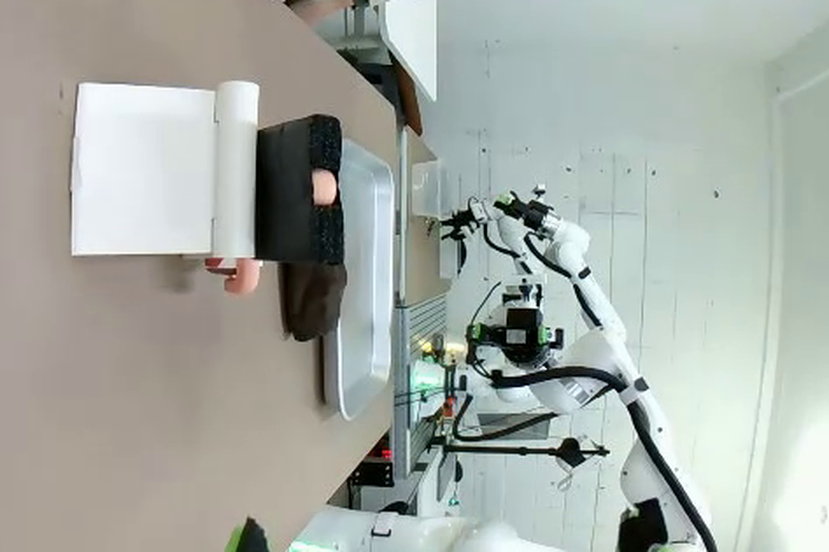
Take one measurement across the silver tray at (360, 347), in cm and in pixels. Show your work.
Actual size ≈ 37.5 cm
Edge pixels: (355, 416), (365, 152)
Size in pixels = sqrt((365 - 355)^2 + (416 - 152)^2) = 264 px
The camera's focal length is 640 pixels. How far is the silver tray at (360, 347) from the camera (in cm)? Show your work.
Depth = focal length * actual size / size in pixels = 640 * 37.5 / 264 = 90.9 cm
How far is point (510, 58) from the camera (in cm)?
372.8
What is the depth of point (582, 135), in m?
3.66
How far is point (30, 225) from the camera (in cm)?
29.8
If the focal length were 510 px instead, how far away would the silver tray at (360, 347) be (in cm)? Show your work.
Depth = focal length * actual size / size in pixels = 510 * 37.5 / 264 = 72.4 cm
